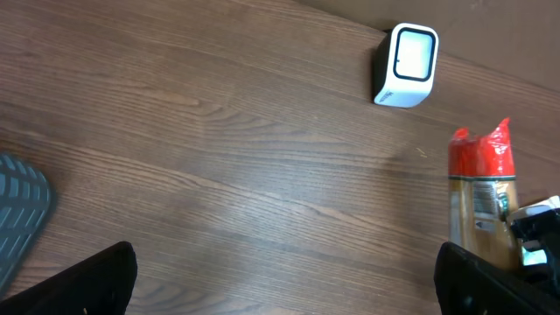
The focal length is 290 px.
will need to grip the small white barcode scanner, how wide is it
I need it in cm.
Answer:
roughly 10.5 cm
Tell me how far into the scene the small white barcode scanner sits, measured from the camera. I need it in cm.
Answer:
roughly 47.6 cm
